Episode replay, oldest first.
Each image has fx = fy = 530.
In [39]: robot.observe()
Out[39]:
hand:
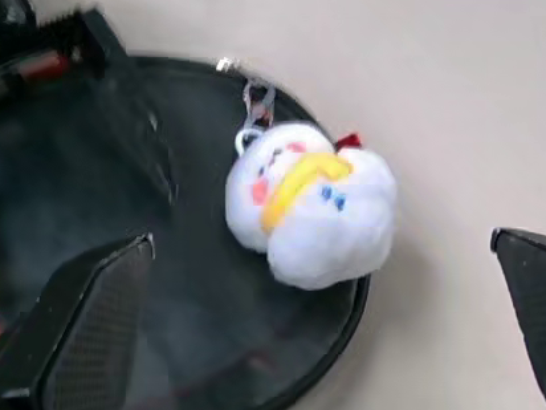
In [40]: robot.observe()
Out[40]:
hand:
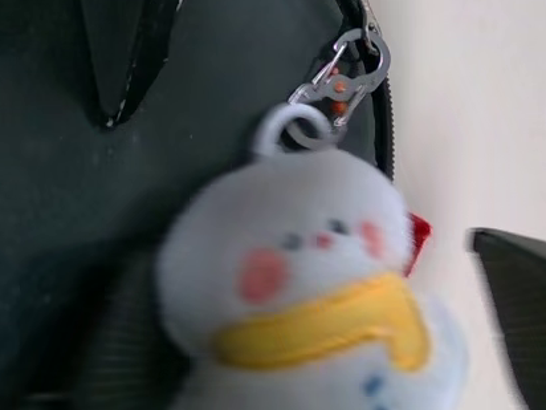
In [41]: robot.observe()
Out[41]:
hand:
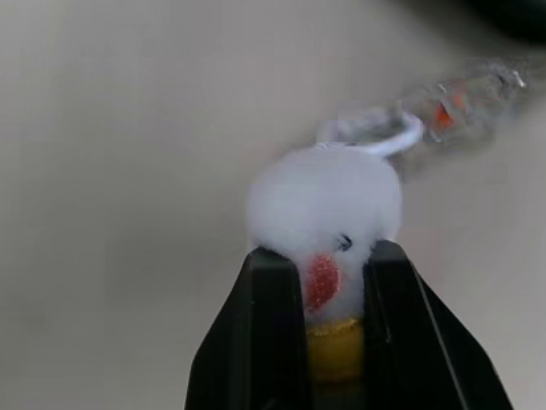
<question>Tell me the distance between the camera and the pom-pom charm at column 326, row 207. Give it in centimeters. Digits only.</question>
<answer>8.3</answer>
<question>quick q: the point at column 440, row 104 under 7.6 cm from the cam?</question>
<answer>No.</answer>
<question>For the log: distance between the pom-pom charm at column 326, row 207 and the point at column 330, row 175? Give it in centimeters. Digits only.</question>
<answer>0.6</answer>
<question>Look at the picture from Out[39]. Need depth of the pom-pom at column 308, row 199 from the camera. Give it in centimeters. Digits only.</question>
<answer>17.9</answer>
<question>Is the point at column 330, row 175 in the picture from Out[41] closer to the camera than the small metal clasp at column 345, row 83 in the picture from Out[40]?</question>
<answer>Yes.</answer>
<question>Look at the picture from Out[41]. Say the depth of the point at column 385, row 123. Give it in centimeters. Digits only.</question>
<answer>14.2</answer>
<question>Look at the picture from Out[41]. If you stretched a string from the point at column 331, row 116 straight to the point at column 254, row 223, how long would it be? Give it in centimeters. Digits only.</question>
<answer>6.2</answer>
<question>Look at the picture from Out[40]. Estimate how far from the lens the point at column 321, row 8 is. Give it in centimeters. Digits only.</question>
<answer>12.9</answer>
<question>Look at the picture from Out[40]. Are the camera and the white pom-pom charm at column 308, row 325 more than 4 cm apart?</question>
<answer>Yes.</answer>
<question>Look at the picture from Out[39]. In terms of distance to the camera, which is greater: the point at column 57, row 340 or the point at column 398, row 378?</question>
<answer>point at column 398, row 378</answer>
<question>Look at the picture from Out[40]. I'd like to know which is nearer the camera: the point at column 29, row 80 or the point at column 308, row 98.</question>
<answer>point at column 29, row 80</answer>
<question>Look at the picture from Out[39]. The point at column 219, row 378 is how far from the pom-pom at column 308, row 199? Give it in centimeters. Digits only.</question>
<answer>7.0</answer>
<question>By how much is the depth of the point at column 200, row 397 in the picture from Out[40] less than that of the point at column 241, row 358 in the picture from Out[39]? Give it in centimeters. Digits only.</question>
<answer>10.0</answer>
